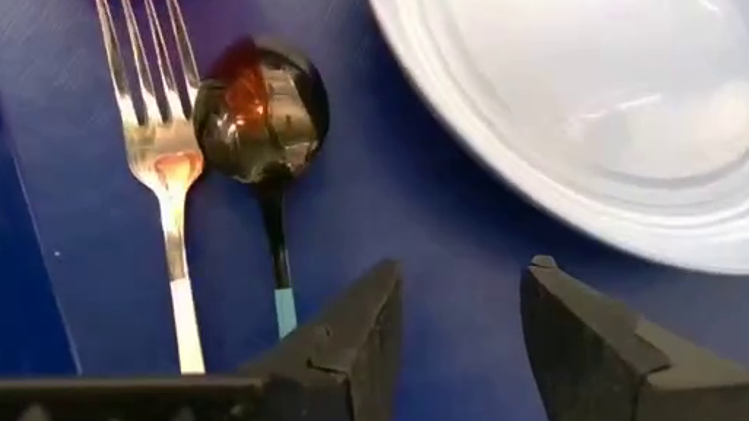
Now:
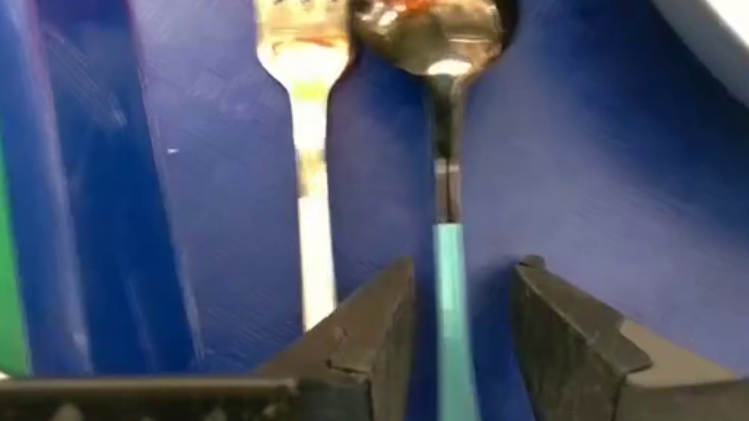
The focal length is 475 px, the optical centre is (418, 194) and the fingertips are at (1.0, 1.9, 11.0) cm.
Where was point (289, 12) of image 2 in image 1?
[150, 131]
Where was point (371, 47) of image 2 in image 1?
[218, 155]
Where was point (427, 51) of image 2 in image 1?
[262, 157]
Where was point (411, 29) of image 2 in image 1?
[250, 139]
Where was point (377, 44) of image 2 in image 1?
[223, 152]
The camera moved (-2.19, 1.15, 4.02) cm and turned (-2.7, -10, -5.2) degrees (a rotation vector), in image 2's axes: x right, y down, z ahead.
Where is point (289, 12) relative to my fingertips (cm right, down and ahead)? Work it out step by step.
Same point in image 1: (150, 131)
Lens distortion: small
Without the rotation = (150, 131) rotated by (2.7, 10, 5.2) degrees = (256, 95)
Parallax in y = 95 − 12 = 83 px
Pixels from centre = 95 − 194 = -99 px
Depth = (focal length × move down − pixels from centre × move ahead) ÷ parallax = (475 × 1.15 − (-99) × 4.02) ÷ 83 = (546.25 − (-397.98)) ÷ 83 = 944.23 ÷ 83 = 11.4 cm
Right of the camera = (x − centre x) × depth ÷ focal length = (289 − 418) × 11.4 ÷ 475 = -3.1 cm
Down from the camera = (y − centre y) × depth ÷ focal length = (12 − 194) × 11.4 ÷ 475 = -4.4 cm
From the fingertips = (right, down, depth) − fingertips = (-3.1, -4.4, 11.4) − (1.0, 1.9, 11.0) = (-4.1, -6.3, 0.4) cm
Is that point where the fingertips would close? no
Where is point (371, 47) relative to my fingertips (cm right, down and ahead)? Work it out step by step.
Same point in image 1: (218, 155)
Lens distortion: small
Without the rotation = (218, 155) rotated by (2.7, 10, 5.2) degrees = (314, 122)
Parallax in y = 122 − 47 = 75 px
Pixels from centre = 122 − 194 = -72 px
Depth = (focal length × move down − pixels from centre × move ahead) ÷ parallax = (475 × 1.15 − (-72) × 4.02) ÷ 75 = (546.25 − (-289.44)) ÷ 75 = 835.69 ÷ 75 = 11.1 cm
Right of the camera = (x − centre x) × depth ÷ focal length = (371 − 418) × 11.1 ÷ 475 = -1.1 cm
Down from the camera = (y − centre y) × depth ÷ focal length = (47 − 194) × 11.1 ÷ 475 = -3.4 cm
From the fingertips = (right, down, depth) − fingertips = (-1.1, -3.4, 11.1) − (1.0, 1.9, 11.0) = (-2.1, -5.3, 0.1) cm
Is that point where the fingertips would close? no
